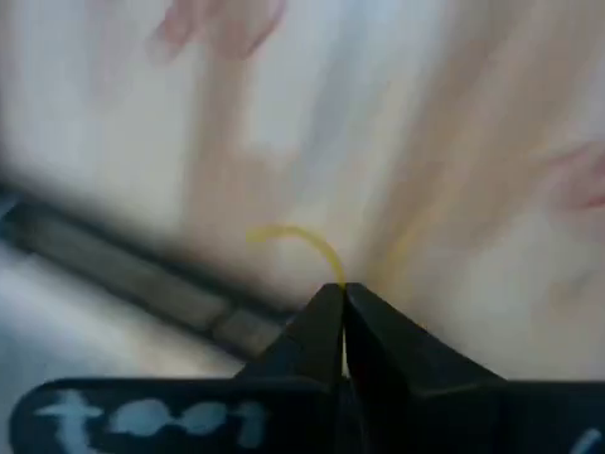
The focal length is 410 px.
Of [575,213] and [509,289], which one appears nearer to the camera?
[575,213]

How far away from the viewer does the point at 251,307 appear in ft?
1.015

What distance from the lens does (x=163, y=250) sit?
330 mm

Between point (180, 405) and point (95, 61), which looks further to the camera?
point (95, 61)

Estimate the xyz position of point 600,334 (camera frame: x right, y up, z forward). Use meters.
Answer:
(0.181, -0.066, 0.242)

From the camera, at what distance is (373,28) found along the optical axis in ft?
0.715

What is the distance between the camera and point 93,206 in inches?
13.42

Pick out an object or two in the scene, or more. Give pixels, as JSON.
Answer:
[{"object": "thin yellow band", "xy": [323, 247]}]

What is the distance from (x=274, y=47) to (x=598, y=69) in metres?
0.168

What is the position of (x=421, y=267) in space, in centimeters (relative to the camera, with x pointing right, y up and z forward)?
(7.8, -2.7, 26.5)

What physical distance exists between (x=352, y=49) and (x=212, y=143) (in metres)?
0.111

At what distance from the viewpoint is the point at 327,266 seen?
28.8 centimetres

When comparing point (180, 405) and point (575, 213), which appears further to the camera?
point (575, 213)

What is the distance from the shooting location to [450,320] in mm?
273

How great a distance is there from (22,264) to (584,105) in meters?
0.451

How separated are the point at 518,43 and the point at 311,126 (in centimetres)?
11.7

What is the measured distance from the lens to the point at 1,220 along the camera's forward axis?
366 millimetres

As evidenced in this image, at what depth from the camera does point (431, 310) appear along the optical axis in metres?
0.274
